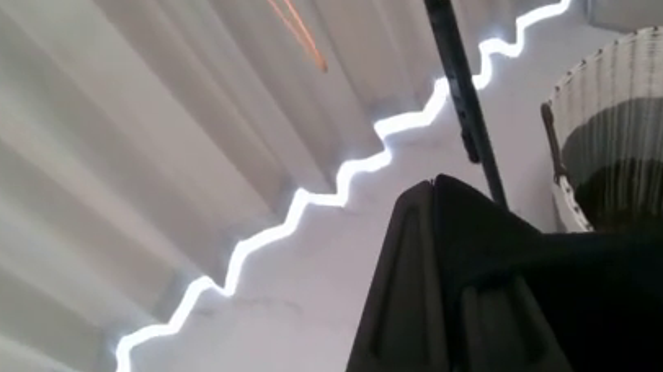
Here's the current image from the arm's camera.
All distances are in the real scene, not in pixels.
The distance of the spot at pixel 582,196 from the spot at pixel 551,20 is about 0.85m.
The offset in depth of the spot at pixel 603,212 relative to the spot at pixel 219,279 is -0.31m.
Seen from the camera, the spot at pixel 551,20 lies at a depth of 1.69m.
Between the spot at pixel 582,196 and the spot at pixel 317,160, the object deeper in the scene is the spot at pixel 317,160.
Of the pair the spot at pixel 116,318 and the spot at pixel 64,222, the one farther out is the spot at pixel 116,318.
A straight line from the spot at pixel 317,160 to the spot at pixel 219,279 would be 0.41m long.
